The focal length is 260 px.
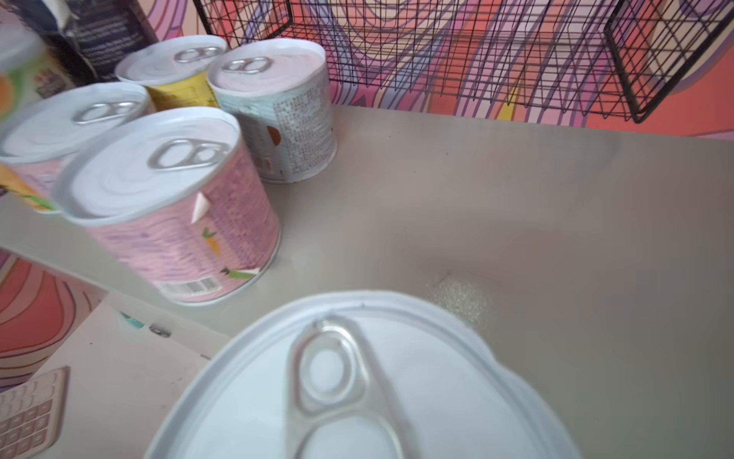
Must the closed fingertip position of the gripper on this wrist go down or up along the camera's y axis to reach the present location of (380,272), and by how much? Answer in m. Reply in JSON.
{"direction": "up", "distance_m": 0.028}

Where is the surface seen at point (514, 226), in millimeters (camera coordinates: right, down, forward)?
(94, -1, 148)

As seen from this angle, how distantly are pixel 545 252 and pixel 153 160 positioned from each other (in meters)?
0.19

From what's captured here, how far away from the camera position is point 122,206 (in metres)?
0.10

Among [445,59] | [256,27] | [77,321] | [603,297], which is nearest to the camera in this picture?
[603,297]

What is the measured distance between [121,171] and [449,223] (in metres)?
0.16

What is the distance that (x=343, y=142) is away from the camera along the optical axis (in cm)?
21.3

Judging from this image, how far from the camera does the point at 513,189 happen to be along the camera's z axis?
0.542 feet

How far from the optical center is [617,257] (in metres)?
0.13

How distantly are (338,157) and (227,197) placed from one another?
4.31 inches

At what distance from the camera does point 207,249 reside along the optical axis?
0.11 meters

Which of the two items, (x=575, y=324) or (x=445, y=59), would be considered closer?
(x=575, y=324)

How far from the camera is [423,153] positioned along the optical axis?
19.5 cm

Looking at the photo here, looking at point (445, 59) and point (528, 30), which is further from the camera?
point (445, 59)

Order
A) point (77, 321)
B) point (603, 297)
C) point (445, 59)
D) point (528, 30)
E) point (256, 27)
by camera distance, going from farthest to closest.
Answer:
point (77, 321) > point (256, 27) > point (445, 59) > point (528, 30) > point (603, 297)

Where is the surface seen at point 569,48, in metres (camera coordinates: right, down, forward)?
(0.259, -0.201, 0.305)

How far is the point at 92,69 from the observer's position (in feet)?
0.62

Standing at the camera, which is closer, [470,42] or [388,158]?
[388,158]

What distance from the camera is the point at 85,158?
11.6 centimetres

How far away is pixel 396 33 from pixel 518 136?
10.15 inches

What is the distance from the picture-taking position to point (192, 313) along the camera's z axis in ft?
0.44

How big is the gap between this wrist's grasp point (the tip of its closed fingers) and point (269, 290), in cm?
6.4

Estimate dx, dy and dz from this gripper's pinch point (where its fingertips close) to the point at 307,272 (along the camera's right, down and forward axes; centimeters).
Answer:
(-2.4, -2.8, 4.8)

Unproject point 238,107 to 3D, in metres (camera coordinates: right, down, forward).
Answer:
(-0.066, -0.066, 0.150)

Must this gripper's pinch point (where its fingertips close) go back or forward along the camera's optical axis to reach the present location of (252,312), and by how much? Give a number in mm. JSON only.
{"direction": "forward", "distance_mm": 37}

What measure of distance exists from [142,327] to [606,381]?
2.183 feet

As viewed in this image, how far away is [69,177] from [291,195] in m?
0.10
